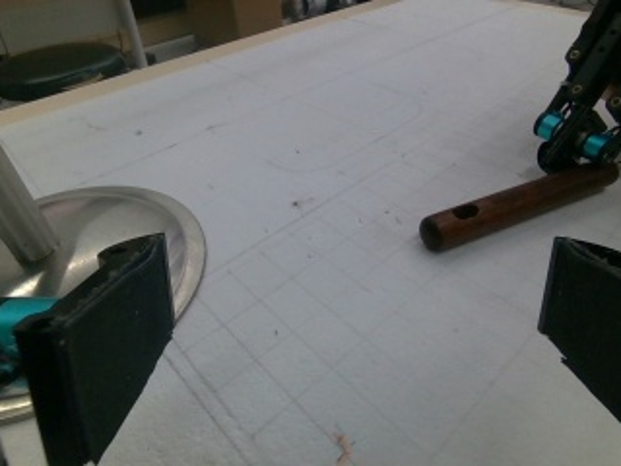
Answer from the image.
object width the brown handle at [497, 210] ... 1.8 cm.
the brown handle at [497, 210] depth value ... 21.8 cm.
